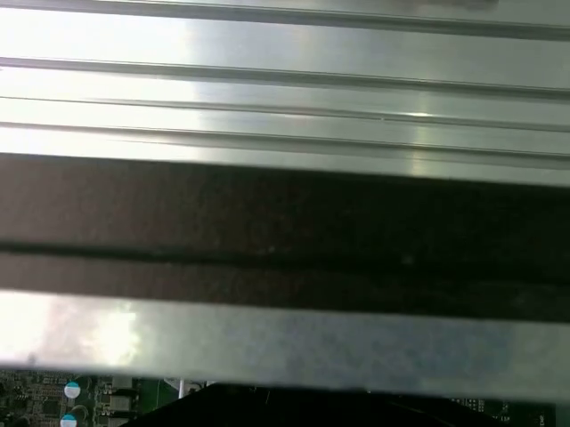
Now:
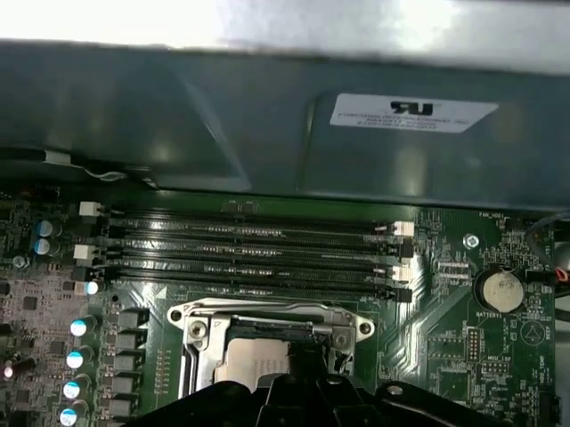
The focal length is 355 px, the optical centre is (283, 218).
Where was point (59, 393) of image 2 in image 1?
out of view
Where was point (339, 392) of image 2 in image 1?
on the gripper
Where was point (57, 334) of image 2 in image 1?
[51, 393]
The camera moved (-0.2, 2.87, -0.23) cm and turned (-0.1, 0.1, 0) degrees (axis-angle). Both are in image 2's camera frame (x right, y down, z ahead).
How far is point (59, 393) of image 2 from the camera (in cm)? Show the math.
Match in image 1: out of view, so can't triangulate
Depth ≈ 17.4 cm
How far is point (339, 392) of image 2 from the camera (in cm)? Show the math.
Match in image 1: it moves with the camera, so can't triangulate
Depth ≈ 10.3 cm
